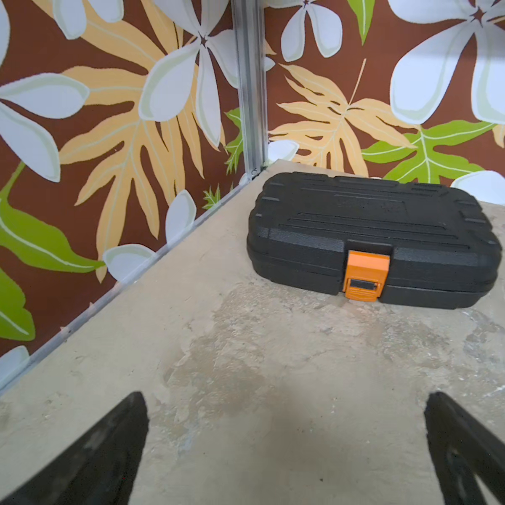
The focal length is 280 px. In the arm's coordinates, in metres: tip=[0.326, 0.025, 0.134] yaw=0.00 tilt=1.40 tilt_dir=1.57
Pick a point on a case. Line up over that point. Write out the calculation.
Case: pixel (370, 219)
Where the gripper would land: below the image
Error right in the image: about 0.083 m
Error up in the image: about 0.195 m
Image right, in the arm's axes = (cos(yaw), sin(yaw)) = (cos(0.00), sin(0.00)) = (1.000, 0.000)
Image up, in the arm's axes = (-sin(yaw), cos(yaw)) = (0.000, 1.000)
Move = error right * image right + error up * image up = 0.083 * (1.000, 0.000) + 0.195 * (0.000, 1.000) = (0.083, 0.195) m
Target = tip + move = (0.326, 0.025) + (0.083, 0.195) = (0.409, 0.220) m
Length of the move = sqrt(0.083^2 + 0.195^2) = 0.212 m
Lined up before the move (within 0.02 m)? 0.212 >= 0.02, so no
